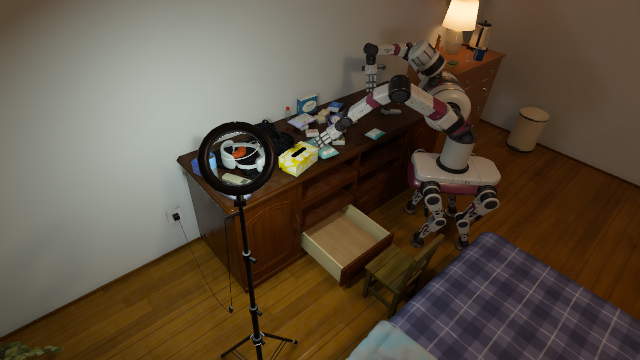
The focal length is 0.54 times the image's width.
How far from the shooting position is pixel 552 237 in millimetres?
2498

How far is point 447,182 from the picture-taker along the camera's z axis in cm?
209.3

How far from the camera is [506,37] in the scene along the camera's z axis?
10.910 feet

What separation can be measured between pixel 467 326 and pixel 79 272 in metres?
1.938

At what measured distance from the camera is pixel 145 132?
1724mm

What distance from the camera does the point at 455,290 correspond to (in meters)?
1.607

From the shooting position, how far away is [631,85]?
278.4 cm

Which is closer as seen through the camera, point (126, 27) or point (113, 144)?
point (126, 27)

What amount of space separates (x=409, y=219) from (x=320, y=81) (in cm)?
117.4

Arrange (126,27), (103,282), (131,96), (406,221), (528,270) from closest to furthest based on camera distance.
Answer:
(126,27) → (131,96) → (528,270) → (103,282) → (406,221)

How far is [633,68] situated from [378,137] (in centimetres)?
225.5

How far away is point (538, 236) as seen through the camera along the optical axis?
2499 millimetres

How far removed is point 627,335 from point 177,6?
7.826 ft

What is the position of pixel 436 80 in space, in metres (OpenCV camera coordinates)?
(0.602, -0.514, 1.813)

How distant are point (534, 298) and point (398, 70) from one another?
1.987 metres

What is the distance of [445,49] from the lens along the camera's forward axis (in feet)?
9.823

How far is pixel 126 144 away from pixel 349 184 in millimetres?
1310

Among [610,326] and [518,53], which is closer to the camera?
[610,326]

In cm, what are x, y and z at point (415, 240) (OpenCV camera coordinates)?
(63.6, 40.3, 233.6)

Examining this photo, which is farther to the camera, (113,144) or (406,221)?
(406,221)

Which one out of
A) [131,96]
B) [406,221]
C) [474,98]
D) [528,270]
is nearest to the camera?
[131,96]

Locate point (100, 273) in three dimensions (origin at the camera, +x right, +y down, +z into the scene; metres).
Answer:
(-1.221, 0.520, 1.950)

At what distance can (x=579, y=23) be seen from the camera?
2.877m
